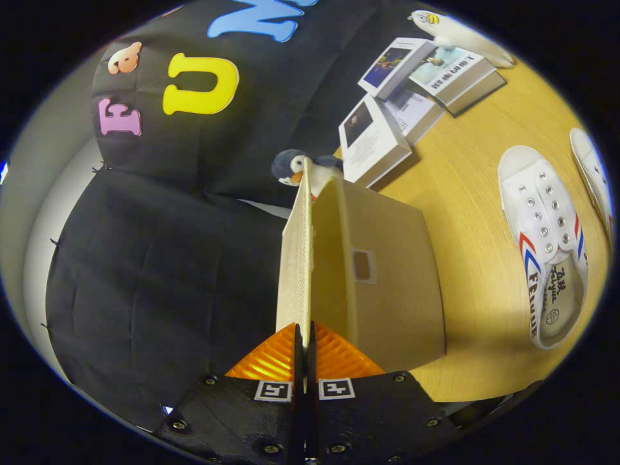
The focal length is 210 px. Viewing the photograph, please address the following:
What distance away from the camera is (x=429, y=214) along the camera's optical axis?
307mm

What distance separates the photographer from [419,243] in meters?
0.267

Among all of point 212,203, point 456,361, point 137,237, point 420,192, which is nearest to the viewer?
point 456,361

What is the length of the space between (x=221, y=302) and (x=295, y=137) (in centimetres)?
81.3

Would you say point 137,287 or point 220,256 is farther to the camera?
point 220,256

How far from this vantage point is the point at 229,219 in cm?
97.8

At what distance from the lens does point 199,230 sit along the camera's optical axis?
87.1 cm

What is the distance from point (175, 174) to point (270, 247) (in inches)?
26.15

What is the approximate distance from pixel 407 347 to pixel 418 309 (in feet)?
0.174

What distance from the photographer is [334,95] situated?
0.577 m

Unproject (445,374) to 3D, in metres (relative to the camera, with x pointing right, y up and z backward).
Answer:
(0.200, -0.233, -0.188)

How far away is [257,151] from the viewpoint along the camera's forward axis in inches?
32.10

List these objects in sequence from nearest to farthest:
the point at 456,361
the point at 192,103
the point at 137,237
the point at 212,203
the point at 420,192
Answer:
the point at 456,361
the point at 420,192
the point at 192,103
the point at 137,237
the point at 212,203

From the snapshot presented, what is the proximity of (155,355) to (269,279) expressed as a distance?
2.136 feet

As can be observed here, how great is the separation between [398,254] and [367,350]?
129mm

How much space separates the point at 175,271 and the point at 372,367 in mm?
872

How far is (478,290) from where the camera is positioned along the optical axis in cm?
19.7

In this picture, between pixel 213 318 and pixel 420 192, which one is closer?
pixel 420 192

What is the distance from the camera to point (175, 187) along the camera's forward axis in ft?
2.919

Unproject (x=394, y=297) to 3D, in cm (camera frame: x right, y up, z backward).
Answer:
(8.8, -7.5, -19.6)

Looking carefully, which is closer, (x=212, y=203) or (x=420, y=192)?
(x=420, y=192)

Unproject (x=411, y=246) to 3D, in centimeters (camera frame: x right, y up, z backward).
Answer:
(13.0, -1.9, -25.1)

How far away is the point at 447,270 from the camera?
252 millimetres
